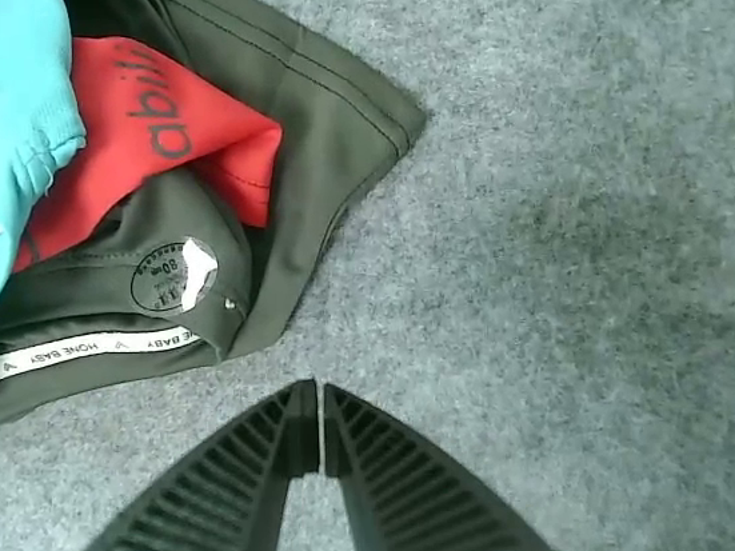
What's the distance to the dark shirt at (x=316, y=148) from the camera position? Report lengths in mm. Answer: roughly 233 mm
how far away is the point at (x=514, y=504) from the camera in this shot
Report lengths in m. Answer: roughly 0.230 m
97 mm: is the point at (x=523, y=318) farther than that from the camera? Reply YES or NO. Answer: YES
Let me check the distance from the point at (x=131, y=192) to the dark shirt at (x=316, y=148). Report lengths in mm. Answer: roughly 73 mm
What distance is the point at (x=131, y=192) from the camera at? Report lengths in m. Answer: roughly 0.192 m
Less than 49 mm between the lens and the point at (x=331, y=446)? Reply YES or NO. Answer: NO
